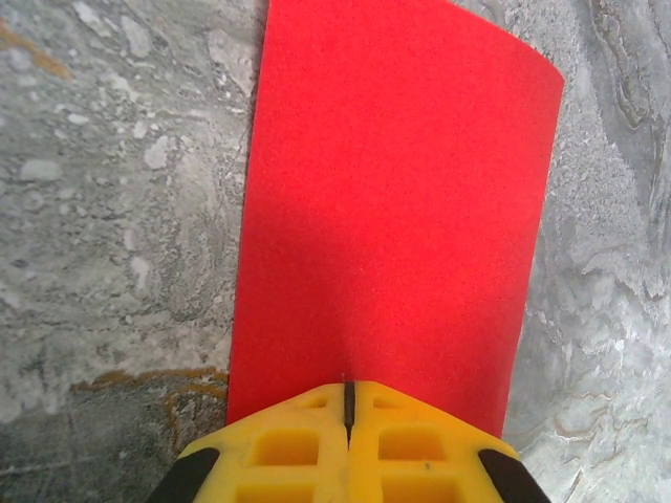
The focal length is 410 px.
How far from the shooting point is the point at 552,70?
0.13m

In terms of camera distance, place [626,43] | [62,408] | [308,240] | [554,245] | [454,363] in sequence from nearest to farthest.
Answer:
[62,408] < [308,240] < [454,363] < [554,245] < [626,43]

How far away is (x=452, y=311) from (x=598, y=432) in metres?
0.15

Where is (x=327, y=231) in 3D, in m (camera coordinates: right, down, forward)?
(-0.003, -0.004, 0.086)

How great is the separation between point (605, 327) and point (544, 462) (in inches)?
2.75

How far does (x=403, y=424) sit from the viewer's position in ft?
0.23

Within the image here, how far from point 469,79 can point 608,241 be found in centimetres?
12.2

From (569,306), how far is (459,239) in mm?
84

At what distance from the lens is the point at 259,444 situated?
0.223ft

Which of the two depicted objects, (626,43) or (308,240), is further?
(626,43)

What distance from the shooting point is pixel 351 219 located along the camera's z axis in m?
0.09

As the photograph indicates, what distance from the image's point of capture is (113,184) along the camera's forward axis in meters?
0.06

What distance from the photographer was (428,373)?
0.364 ft

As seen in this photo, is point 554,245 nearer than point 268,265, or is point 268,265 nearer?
point 268,265

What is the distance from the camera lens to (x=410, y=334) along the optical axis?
0.10m

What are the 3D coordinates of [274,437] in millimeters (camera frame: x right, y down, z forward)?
(-12, 32, 71)

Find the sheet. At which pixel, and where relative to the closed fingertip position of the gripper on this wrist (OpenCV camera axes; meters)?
(393, 210), offset (0.011, -0.045, 0.003)

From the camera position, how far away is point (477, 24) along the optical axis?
4.21 inches
